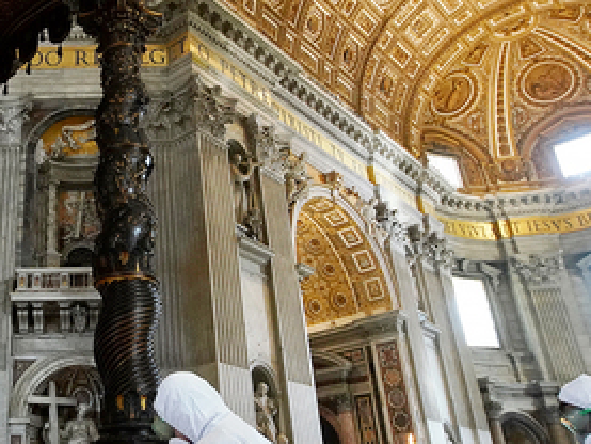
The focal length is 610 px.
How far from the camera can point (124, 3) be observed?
557 centimetres

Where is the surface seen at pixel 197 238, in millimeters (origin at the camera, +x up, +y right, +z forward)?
(-261, -1659, 10028)

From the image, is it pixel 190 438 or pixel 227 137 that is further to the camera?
pixel 227 137

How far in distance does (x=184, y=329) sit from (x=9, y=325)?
2.78 meters

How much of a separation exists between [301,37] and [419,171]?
5.42 meters

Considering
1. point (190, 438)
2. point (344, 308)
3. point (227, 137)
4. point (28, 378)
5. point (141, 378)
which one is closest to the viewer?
point (190, 438)

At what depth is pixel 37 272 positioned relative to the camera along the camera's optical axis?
905 centimetres

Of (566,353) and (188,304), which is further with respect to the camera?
(566,353)

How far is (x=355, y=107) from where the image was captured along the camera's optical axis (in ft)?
57.0

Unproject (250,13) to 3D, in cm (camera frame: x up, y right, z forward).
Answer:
(461, -116, 1424)

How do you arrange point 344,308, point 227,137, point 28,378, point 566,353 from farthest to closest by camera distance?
point 566,353
point 344,308
point 227,137
point 28,378

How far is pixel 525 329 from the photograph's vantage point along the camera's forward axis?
19751mm

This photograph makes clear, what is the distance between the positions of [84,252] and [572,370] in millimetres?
14368

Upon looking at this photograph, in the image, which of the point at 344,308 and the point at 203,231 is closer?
the point at 203,231

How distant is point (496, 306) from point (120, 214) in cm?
1702

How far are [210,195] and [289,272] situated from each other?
2.32 metres

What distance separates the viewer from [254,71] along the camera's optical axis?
13.5 metres

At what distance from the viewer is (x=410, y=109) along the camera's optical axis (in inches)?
773

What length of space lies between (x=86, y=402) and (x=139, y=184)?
503 centimetres

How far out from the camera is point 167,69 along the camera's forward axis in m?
11.7

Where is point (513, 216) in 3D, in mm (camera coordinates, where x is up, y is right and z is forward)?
(48, 6130, 21227)

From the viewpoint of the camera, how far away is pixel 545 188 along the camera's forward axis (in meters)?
21.5

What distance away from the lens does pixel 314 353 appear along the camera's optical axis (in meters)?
15.4
